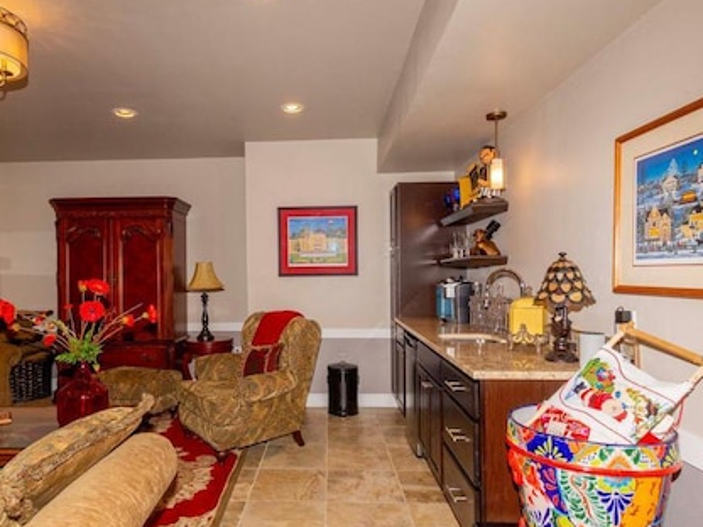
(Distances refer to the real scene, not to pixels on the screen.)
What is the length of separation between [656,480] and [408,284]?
2841mm

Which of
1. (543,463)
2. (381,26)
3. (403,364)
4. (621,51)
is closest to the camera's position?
(543,463)

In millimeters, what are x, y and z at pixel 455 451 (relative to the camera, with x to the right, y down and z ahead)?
(483, 906, 2237)

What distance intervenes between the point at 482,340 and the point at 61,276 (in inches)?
149

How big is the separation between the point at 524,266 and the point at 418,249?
1.11 meters

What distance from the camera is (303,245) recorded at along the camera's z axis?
4386mm

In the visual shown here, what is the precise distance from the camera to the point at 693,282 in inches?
65.6

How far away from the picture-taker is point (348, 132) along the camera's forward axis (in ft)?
13.9

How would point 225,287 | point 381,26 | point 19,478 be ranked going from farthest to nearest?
point 225,287 > point 381,26 > point 19,478

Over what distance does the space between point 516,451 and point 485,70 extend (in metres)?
1.74

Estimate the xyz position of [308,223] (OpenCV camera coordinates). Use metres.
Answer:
(-0.43, -0.37, 4.39)

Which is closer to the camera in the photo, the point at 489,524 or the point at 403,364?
the point at 489,524

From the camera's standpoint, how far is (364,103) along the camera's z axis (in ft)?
11.5

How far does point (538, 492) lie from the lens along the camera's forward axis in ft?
4.35

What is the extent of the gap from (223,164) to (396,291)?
2301 mm

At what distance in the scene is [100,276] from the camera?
4.09 metres

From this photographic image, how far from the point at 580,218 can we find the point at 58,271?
4.24 metres

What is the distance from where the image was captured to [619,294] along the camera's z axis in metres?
2.08

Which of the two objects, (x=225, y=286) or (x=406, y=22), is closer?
(x=406, y=22)

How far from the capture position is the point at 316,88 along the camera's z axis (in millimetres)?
3188

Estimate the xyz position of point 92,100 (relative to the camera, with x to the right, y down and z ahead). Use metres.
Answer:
(-1.86, -1.16, 3.15)

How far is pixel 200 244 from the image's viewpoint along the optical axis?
4779 mm

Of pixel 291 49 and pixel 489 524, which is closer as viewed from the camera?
pixel 489 524
